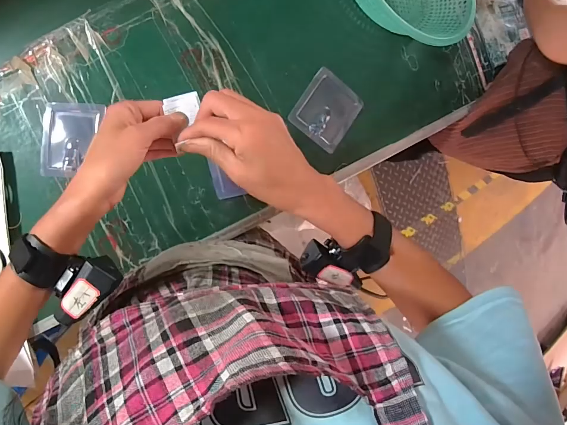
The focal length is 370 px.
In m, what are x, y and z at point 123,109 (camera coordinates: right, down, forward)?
(-0.130, -0.088, 0.277)

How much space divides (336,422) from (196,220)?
43.4 cm

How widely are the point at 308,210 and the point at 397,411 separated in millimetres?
189

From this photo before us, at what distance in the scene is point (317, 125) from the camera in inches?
23.09

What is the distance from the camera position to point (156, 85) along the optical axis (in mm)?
495

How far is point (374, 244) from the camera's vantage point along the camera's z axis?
0.324 meters

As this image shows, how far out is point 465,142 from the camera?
2.452ft

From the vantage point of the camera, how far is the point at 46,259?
0.240 m

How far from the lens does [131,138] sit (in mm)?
268

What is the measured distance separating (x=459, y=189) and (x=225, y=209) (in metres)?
1.462

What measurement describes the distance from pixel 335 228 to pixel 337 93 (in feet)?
1.101

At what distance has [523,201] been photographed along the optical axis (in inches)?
71.80

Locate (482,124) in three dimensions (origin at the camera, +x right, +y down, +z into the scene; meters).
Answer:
(0.434, -0.187, 0.685)

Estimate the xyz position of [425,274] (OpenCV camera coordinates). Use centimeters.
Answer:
(14.3, 5.9, 34.1)

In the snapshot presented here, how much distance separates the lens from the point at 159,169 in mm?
524

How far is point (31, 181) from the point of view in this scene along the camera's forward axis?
18.04 inches

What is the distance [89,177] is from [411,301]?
0.319 m
